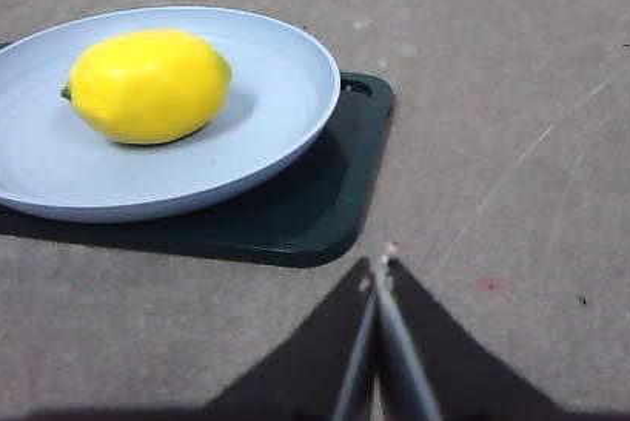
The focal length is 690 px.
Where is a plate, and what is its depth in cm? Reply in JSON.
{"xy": [6, 136], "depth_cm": 35.6}
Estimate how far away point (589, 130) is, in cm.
39.1
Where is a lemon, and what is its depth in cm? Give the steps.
Pixel: (151, 85)
Edges: (146, 30), (146, 144)
Apparent span = 144 - 30 = 114 px
Real span ≈ 5.8 cm
Depth = focal length · real span / apparent span = 690 · 5.8 / 114 = 35.1 cm
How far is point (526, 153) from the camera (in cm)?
37.1
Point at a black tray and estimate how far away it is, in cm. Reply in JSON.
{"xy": [301, 219], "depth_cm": 31.5}
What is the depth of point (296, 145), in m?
0.319
